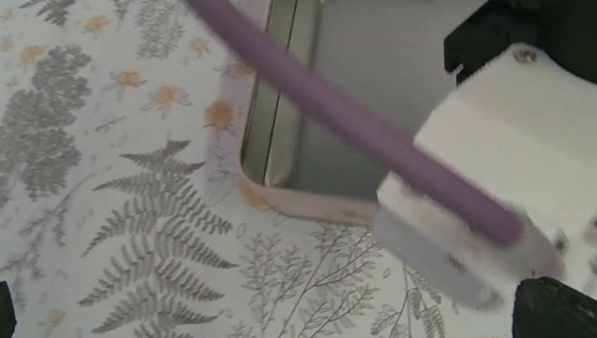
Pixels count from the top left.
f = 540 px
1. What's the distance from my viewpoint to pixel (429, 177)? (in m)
0.110
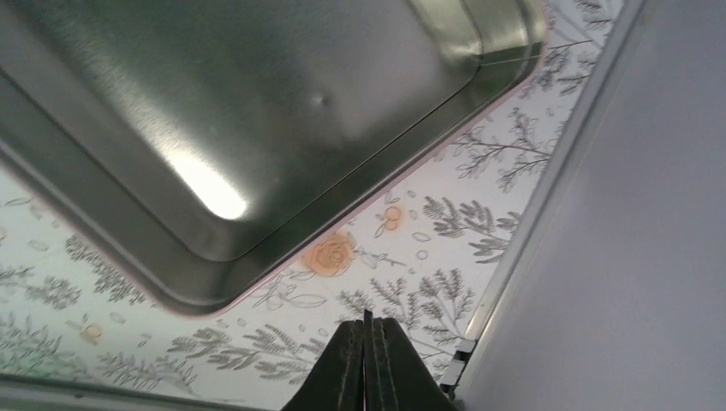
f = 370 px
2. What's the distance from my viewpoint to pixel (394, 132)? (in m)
0.193
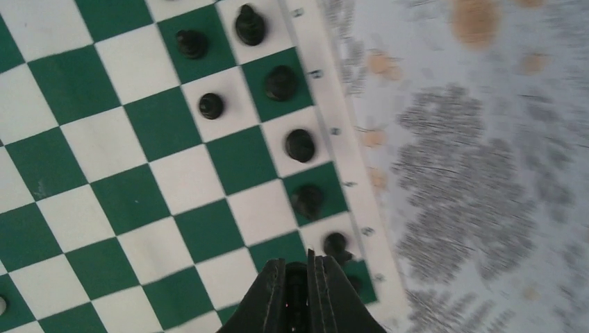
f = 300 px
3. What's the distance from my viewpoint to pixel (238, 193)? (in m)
0.194
